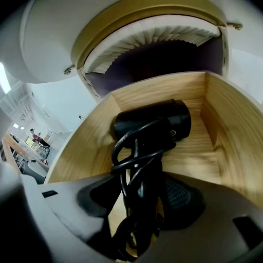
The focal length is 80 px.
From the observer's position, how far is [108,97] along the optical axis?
16.3cm

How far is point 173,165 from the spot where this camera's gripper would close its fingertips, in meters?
0.07

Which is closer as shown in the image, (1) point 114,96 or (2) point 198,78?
(2) point 198,78

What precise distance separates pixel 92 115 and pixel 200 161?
0.668 feet

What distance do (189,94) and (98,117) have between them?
18.7 centimetres

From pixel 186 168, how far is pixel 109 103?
199 millimetres

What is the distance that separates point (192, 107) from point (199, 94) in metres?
0.04

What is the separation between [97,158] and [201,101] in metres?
0.24

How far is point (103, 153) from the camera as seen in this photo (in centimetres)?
14.2

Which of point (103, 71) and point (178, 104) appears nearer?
point (178, 104)

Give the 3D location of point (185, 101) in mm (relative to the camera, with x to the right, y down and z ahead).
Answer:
(116, -67, 140)

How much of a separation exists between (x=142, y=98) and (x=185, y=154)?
0.477 ft

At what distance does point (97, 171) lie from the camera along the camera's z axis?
0.12 meters

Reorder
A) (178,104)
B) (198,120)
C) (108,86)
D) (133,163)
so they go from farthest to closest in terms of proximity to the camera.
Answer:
1. (108,86)
2. (198,120)
3. (178,104)
4. (133,163)

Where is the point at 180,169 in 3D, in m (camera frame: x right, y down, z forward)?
(0.081, 0.065, 0.109)

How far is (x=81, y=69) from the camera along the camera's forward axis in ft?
0.41

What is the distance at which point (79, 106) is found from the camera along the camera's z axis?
100.8cm

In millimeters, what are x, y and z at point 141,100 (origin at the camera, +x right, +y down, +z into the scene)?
(22, -71, 169)

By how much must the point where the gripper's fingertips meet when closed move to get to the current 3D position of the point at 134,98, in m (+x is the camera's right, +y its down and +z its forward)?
(0.004, -0.129, 0.063)

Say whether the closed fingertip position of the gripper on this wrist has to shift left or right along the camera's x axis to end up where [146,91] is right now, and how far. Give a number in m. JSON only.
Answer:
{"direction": "right", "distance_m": 0.028}

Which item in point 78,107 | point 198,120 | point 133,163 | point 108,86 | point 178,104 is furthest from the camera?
point 78,107

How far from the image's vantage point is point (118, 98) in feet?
0.59

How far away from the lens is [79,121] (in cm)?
134.0

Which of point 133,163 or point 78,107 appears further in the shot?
point 78,107

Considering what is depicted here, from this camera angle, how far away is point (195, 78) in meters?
0.10

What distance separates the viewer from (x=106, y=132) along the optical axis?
0.503 ft
